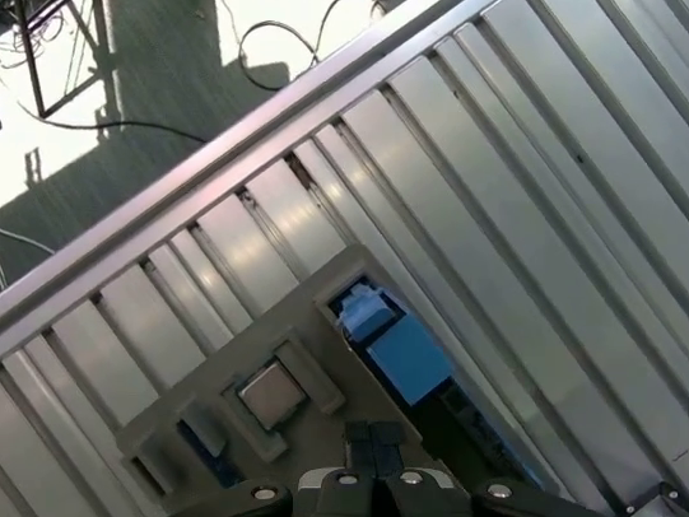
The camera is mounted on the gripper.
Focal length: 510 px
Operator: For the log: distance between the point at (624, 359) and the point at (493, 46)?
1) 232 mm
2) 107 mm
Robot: 1)
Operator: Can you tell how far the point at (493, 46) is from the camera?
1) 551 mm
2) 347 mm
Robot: 2)
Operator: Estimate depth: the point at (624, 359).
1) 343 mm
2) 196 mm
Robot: 1)
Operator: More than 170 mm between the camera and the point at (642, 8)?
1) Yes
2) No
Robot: 1)
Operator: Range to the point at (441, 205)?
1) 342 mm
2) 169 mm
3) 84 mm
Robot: 1)
